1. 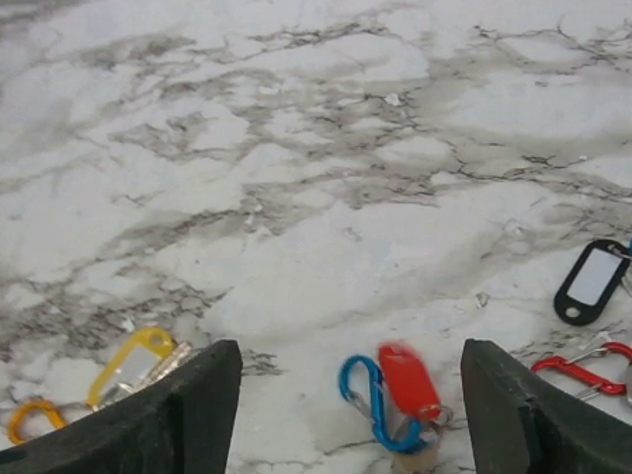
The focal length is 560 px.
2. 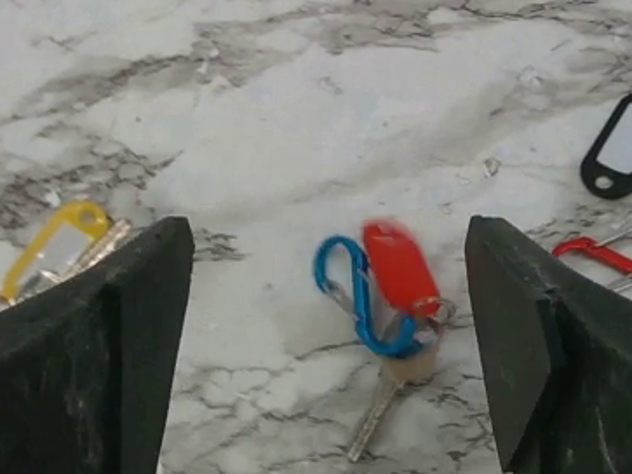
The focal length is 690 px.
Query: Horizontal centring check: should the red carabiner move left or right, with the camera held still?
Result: left
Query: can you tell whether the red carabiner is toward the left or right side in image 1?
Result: right
